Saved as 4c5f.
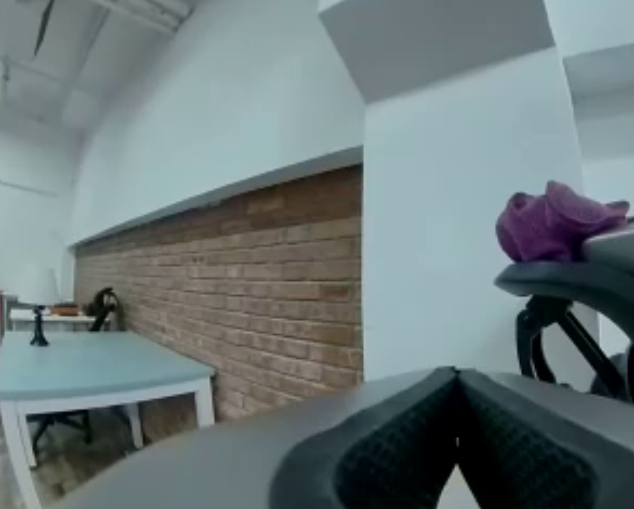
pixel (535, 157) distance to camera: 15.1 inches.
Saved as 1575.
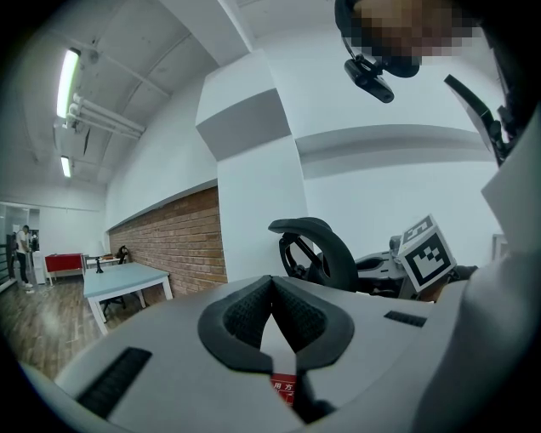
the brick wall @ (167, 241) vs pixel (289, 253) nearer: Pixel (289, 253).
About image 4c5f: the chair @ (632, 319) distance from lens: 4.0 inches.
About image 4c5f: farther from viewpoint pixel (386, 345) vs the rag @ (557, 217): Pixel (386, 345).
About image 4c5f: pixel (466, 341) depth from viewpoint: 17.9 inches.
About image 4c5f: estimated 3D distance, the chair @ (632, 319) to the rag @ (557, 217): 2.7 inches.
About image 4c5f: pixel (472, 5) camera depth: 15.3 inches.
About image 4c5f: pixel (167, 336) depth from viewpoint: 70.5 inches.
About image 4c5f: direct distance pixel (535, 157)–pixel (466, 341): 12.0 inches.
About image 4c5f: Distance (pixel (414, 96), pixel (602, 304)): 21.7 inches.
